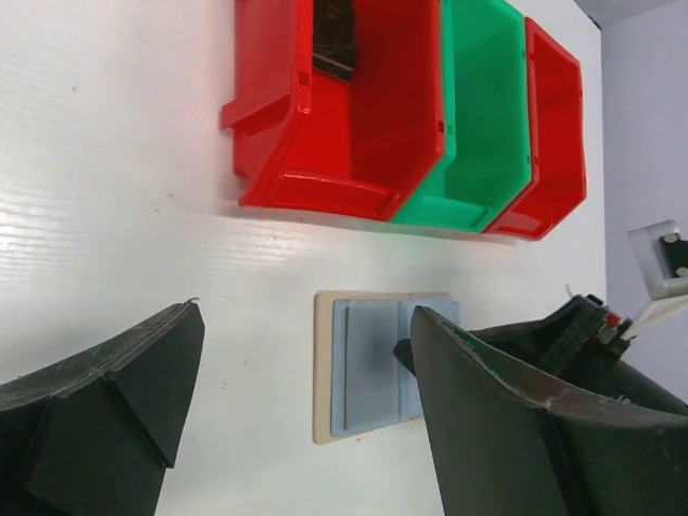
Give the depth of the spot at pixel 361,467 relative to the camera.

About 34.3 centimeters.

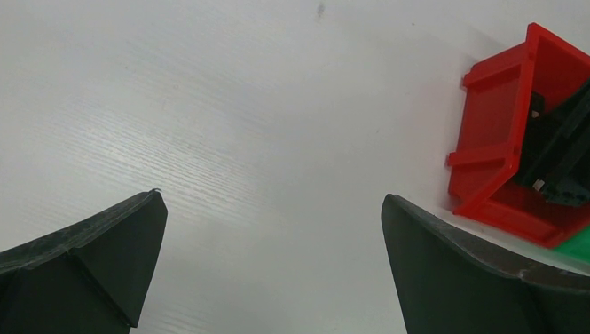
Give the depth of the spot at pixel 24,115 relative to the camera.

About 26.2 centimeters.

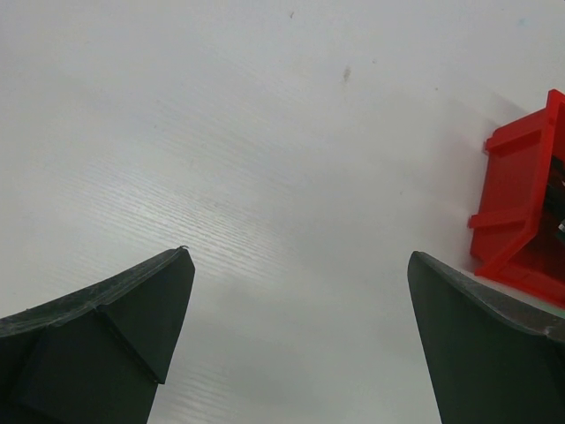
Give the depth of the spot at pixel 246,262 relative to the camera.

About 31.1 centimeters.

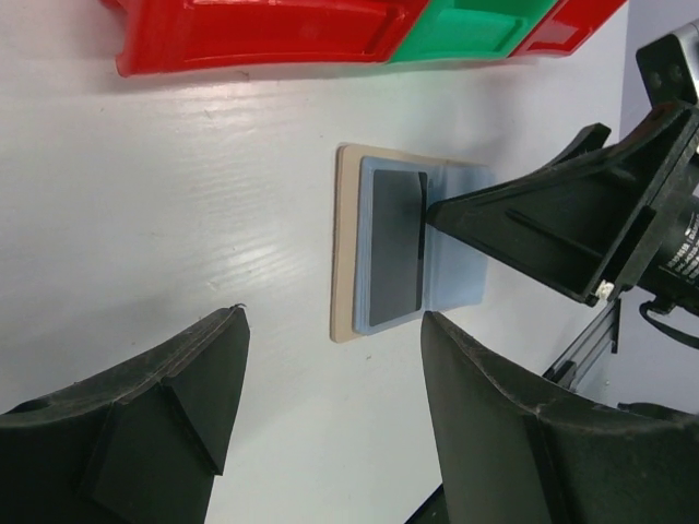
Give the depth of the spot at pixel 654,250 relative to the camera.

About 22.7 centimeters.

